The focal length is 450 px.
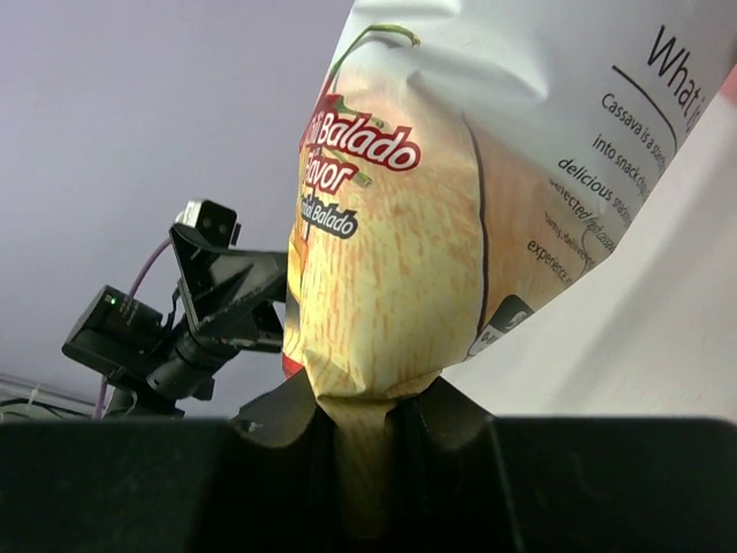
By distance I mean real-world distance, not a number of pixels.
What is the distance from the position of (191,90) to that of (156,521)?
28.01 inches

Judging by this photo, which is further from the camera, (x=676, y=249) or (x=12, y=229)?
(x=12, y=229)

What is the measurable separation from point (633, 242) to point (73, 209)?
2.327 feet

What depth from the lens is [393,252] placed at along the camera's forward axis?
0.09m

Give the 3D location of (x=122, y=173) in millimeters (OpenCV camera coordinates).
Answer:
(-363, -157, 648)

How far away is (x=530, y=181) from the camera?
3.60 inches

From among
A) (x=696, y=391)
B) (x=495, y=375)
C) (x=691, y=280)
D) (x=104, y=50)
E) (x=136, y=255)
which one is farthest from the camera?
(x=136, y=255)

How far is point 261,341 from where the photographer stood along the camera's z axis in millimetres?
358

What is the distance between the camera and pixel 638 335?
0.32 metres

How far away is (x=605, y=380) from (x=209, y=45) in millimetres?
636

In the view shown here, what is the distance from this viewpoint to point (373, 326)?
8.6cm

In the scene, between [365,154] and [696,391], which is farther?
[696,391]

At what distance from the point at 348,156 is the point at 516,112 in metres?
0.04

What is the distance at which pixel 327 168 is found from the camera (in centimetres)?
9.4

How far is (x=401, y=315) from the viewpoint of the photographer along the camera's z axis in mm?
86

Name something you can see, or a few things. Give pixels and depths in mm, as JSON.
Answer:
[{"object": "bag", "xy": [392, 254], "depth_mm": 86}]

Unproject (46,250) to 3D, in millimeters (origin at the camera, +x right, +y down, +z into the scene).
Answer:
(-482, -46, 658)

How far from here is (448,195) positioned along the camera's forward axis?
0.287 ft
